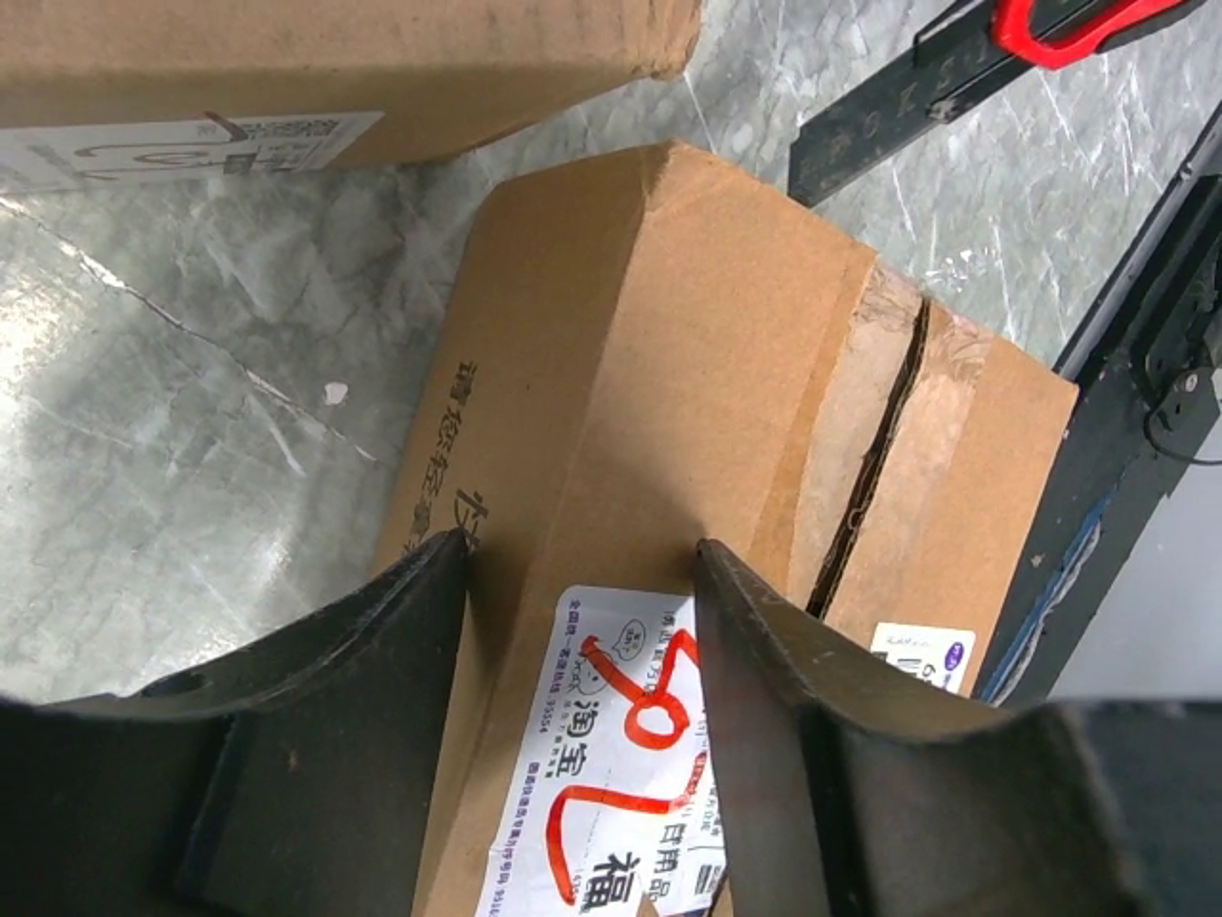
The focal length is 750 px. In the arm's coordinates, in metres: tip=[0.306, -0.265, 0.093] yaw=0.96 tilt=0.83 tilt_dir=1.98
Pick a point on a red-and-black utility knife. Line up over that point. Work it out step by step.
Red-and-black utility knife: at (982, 42)
Spot straight below the gripper: (578, 552)
Error right in the picture ≈ 0.059 m
Error up in the picture ≈ 0.092 m
Picture right, in the arm's axes = (cos(yaw), sin(yaw)) = (cos(0.96), sin(0.96)) = (0.574, 0.819)
Picture up, in the arm's axes = (-sin(yaw), cos(yaw)) = (-0.819, 0.574)
Move = error right * picture right + error up * picture up = 0.059 * (0.574, 0.819) + 0.092 * (-0.819, 0.574) = (-0.041, 0.101) m
New position = tip + move = (0.306, -0.265) + (-0.041, 0.101) = (0.265, -0.164) m
Length of the move = sqrt((-0.041)^2 + 0.101^2) = 0.109 m
Already lined up (within 0.02 m)? 0.109 >= 0.02, so no
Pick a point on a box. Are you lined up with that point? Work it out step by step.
Box: at (121, 90)
Spot straight below the gripper: (578, 552)
Error right in the picture ≈ -0.069 m
Error up in the picture ≈ 0.071 m
Picture right, in the arm's axes = (cos(yaw), sin(yaw)) = (cos(0.96), sin(0.96)) = (0.574, 0.819)
Picture up, in the arm's axes = (-sin(yaw), cos(yaw)) = (-0.819, 0.574)
Move = error right * picture right + error up * picture up = -0.069 * (0.574, 0.819) + 0.071 * (-0.819, 0.574) = (-0.098, -0.016) m
New position = tip + move = (0.306, -0.265) + (-0.098, -0.016) = (0.208, -0.281) m
Length of the move = sqrt((-0.098)^2 + (-0.016)^2) = 0.099 m
Lined up (within 0.02 m)? 0.099 >= 0.02, so no
